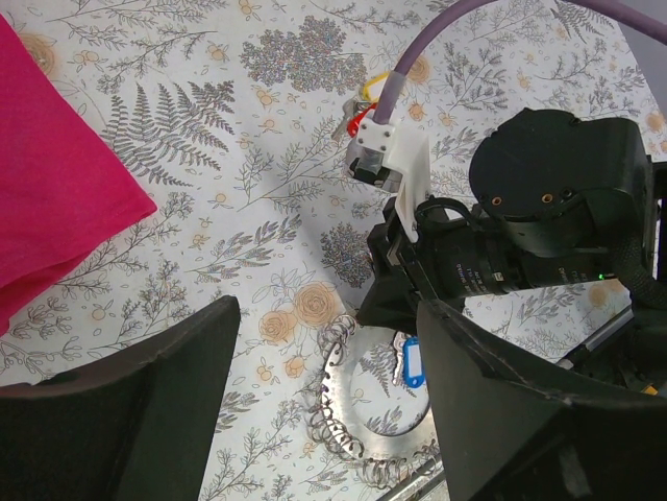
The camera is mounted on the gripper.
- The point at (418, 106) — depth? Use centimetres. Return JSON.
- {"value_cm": 44.5}
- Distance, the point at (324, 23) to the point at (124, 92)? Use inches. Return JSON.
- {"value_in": 8.4}
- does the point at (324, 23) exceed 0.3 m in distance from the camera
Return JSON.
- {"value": true}
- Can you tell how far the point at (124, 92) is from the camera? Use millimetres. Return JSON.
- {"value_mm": 346}
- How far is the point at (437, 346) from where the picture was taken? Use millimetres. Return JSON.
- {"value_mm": 124}
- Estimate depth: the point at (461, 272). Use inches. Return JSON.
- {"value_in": 10.5}
